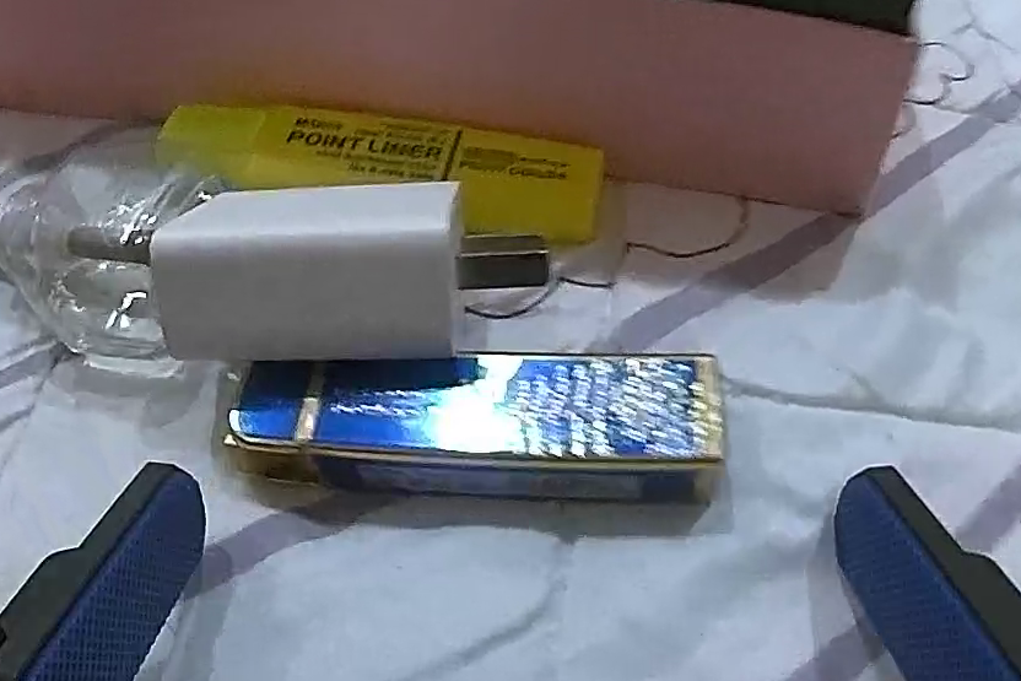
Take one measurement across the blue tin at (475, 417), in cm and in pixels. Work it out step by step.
Actual span ~ 2.2 cm
Opposite edges: (474, 496), (476, 352)
Span in pixels = sqrt((476 - 474)**2 + (496 - 352)**2) = 144 px
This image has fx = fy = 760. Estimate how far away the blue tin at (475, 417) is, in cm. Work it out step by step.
Distance = focal length * actual span / span in pixels = 760 * 2.2 / 144 = 11.6 cm
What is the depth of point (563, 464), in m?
0.106
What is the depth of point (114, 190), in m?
0.149
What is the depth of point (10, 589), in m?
0.100
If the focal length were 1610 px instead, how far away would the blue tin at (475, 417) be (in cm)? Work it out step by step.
Distance = focal length * actual span / span in pixels = 1610 * 2.2 / 144 = 24.6 cm
